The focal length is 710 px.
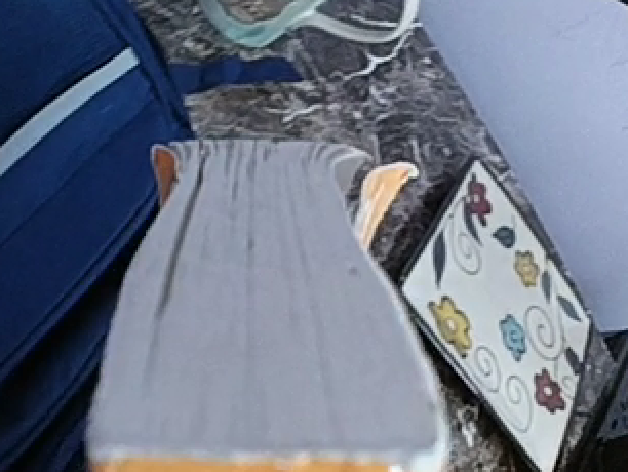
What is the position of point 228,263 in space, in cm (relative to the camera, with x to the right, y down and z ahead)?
(-0.8, 0.3, 6.7)

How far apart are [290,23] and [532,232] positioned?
310 mm

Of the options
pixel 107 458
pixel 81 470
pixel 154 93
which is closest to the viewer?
pixel 107 458

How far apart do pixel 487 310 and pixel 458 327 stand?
0.05 metres

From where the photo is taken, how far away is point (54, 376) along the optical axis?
0.821ft

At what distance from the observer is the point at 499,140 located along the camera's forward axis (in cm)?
77.4

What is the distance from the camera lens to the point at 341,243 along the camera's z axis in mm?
72

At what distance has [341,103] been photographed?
21.36 inches

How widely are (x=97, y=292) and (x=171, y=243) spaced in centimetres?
21.3

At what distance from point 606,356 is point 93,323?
1.912ft

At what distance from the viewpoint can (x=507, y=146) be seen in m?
0.77

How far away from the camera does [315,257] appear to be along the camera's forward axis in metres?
0.07

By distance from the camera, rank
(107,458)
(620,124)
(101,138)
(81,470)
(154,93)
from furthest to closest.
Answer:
(620,124) → (154,93) → (101,138) → (81,470) → (107,458)

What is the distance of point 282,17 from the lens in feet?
1.53

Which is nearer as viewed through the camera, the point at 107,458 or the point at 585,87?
the point at 107,458

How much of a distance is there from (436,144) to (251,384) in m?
0.58

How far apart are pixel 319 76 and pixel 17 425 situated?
1.231 ft

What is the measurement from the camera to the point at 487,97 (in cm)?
76.7

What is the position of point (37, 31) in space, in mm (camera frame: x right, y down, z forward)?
(-121, -92, 287)

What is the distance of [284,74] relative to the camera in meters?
0.51

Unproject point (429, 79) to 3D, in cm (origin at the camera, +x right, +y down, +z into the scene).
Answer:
(11.2, -14.9, 65.8)

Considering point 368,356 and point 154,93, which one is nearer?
point 368,356

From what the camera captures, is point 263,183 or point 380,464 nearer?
point 380,464
